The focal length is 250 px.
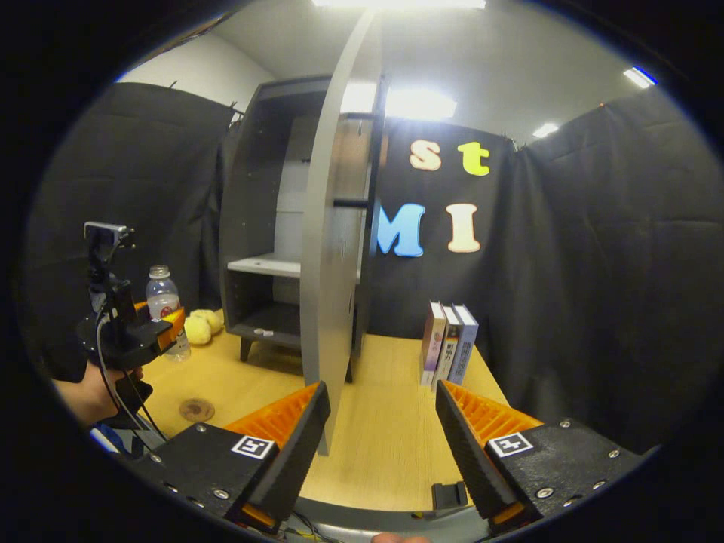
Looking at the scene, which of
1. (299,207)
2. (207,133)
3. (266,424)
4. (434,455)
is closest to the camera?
(266,424)

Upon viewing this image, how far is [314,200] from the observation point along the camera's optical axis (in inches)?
6.92

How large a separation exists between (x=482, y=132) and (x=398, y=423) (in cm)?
130.0

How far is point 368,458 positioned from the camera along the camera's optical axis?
0.314 meters

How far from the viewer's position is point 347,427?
400mm

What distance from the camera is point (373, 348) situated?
731mm

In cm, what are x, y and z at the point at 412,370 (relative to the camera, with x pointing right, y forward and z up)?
(13.8, 61.8, -31.8)

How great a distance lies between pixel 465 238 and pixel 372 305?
0.461m

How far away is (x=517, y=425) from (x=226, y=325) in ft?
2.069

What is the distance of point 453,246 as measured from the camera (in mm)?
862

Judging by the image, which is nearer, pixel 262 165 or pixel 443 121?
pixel 262 165

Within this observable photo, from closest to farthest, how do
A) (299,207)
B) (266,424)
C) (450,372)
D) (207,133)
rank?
1. (266,424)
2. (450,372)
3. (299,207)
4. (207,133)

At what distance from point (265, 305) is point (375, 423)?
0.488m

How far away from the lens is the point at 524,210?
71.8cm

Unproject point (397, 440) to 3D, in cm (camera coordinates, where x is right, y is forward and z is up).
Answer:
(6.2, 36.4, -38.1)

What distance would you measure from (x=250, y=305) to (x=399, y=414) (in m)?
0.503

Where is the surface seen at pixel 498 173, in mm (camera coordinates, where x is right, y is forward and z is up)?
(567, 830, 479)

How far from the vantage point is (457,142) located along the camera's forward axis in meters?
0.873

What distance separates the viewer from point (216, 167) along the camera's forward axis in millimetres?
942

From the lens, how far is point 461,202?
859 millimetres

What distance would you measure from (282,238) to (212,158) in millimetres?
808

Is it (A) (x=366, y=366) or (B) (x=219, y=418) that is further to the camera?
(A) (x=366, y=366)

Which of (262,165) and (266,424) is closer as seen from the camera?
(266,424)
